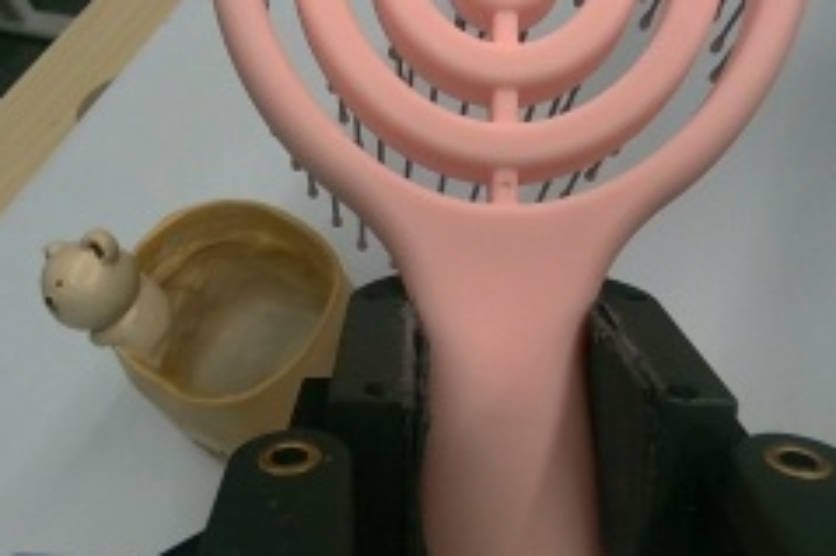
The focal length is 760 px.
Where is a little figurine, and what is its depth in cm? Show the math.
Pixel: (106, 298)
Edges: (47, 245), (159, 341)
Size in pixels = √((159 − 47)² + (341 − 245)²) = 148 px
Actual size ≈ 4.1 cm
Depth = focal length × actual size ÷ size in pixels = 760 × 4.1 ÷ 148 = 21.1 cm
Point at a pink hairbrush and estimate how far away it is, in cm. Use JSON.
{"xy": [459, 148], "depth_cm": 8.3}
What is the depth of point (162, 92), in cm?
41.1
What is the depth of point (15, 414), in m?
0.310
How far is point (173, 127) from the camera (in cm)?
39.3
